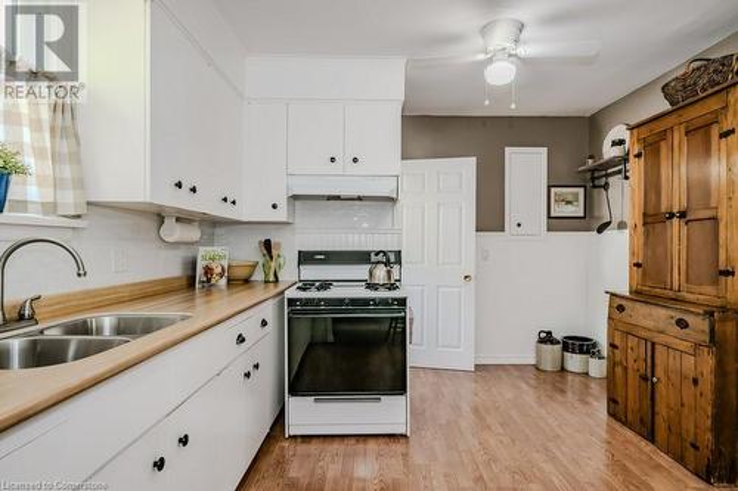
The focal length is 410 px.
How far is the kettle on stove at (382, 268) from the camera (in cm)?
286.3
